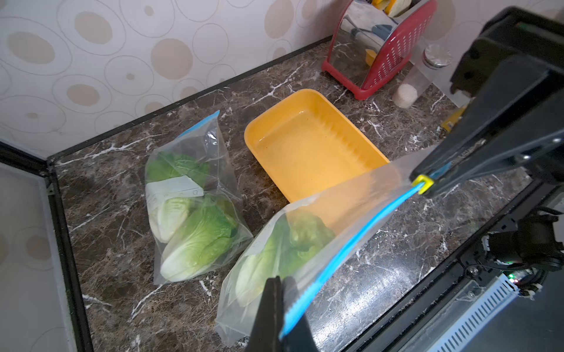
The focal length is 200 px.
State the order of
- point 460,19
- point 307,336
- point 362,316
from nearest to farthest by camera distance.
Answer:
point 307,336 → point 362,316 → point 460,19

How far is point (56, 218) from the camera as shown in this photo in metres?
0.509

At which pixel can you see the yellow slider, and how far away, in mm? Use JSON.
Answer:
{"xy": [424, 182], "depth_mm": 128}

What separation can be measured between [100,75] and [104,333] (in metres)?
0.531

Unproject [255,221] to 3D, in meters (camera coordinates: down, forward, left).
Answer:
(0.106, 0.484, 0.059)

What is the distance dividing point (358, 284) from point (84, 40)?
0.760m

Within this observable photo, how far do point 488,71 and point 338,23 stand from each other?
0.517 meters

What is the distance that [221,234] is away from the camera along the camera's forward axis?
1.210 feet

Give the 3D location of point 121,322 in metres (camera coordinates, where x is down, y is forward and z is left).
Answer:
(0.283, 0.402, 0.323)

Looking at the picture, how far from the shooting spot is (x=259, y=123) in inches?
20.17

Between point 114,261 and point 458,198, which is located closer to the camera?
point 114,261

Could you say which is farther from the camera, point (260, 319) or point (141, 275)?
point (141, 275)

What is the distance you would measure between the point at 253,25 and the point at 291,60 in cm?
15.9

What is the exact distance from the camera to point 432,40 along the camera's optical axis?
26.21 inches

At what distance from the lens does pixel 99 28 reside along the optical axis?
0.404 metres

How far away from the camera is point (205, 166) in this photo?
0.435 meters

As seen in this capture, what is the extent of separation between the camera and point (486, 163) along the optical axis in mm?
115

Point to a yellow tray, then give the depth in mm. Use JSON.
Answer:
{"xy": [307, 144], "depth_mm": 556}

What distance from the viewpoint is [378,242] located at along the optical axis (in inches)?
18.68
